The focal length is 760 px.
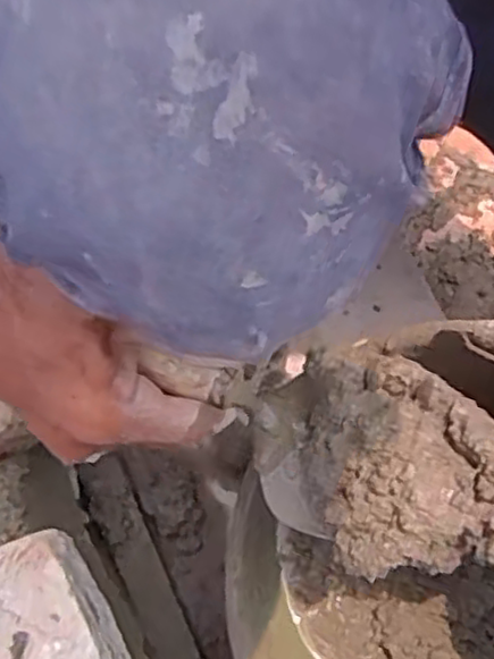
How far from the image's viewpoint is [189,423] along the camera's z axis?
1.100 feet

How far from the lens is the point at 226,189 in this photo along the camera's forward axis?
17.3cm

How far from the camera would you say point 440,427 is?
324 millimetres

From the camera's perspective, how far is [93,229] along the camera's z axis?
7.18 inches

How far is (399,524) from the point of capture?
31.0 cm

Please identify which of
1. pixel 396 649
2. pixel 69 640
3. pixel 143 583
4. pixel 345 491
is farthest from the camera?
pixel 143 583

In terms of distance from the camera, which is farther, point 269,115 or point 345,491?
point 345,491

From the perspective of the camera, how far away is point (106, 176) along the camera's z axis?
176 mm

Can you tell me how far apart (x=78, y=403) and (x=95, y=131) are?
15.4 centimetres

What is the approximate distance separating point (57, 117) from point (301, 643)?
344 millimetres

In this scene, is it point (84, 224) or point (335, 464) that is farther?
point (335, 464)

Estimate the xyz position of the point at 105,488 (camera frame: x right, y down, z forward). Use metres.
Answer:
(-0.095, 0.108, 0.520)

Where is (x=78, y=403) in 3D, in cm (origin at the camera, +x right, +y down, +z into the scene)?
(-6.5, 3.0, 30.6)

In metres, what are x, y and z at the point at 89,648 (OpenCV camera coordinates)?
(-0.077, 0.155, 0.364)

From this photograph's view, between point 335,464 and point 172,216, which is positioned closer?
point 172,216

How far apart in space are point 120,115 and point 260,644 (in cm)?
33.1

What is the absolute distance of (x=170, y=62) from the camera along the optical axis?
16.7 cm

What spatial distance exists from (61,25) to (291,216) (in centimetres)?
6.0

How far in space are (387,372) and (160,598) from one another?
26.2 centimetres

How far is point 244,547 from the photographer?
439 mm

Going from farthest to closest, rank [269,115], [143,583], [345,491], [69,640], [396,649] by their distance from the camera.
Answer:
[143,583] → [396,649] → [69,640] → [345,491] → [269,115]

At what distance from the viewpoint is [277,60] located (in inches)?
6.46

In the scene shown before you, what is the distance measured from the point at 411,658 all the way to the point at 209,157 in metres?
0.35
